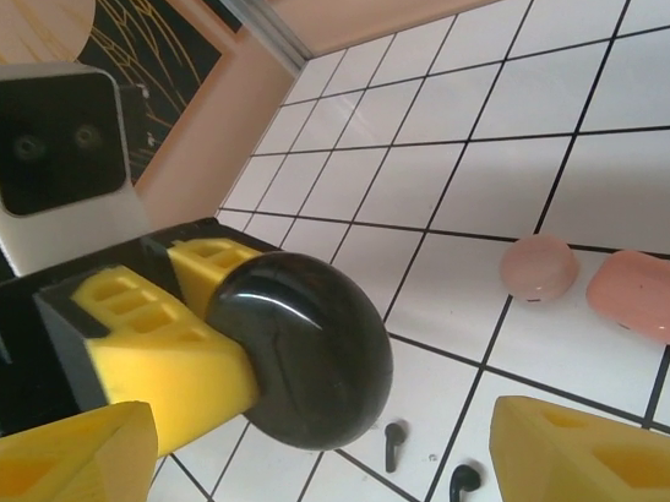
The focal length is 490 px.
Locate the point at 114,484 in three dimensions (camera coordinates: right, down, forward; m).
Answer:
(-0.035, 0.037, 0.075)

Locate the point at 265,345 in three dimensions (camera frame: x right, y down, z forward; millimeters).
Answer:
(-15, 21, 107)

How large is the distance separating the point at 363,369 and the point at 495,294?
284 mm

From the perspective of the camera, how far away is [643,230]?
318 mm

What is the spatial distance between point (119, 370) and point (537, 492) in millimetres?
88

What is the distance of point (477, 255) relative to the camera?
0.392 meters

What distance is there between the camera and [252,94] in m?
0.832

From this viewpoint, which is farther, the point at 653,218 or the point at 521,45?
the point at 521,45

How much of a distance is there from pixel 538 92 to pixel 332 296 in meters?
0.411

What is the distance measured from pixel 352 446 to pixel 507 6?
47.9 cm

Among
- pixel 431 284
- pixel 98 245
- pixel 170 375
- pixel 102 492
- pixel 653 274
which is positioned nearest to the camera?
pixel 102 492

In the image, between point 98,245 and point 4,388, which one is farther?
point 98,245

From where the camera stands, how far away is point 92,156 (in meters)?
0.153

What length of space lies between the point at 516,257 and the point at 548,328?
0.172 feet

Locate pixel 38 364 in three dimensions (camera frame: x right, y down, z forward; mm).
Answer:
(-90, 35, 142)

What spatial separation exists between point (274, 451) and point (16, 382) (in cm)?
31.4

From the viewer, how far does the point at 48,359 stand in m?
0.144

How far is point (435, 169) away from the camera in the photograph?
0.474 meters

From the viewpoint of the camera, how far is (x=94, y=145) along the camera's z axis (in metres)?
0.153

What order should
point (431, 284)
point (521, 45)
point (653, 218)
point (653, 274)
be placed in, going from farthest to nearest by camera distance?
point (521, 45) > point (431, 284) > point (653, 218) > point (653, 274)

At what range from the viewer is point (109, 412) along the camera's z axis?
0.082 metres

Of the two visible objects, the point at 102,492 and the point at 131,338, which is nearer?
the point at 102,492

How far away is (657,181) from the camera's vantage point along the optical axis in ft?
1.078
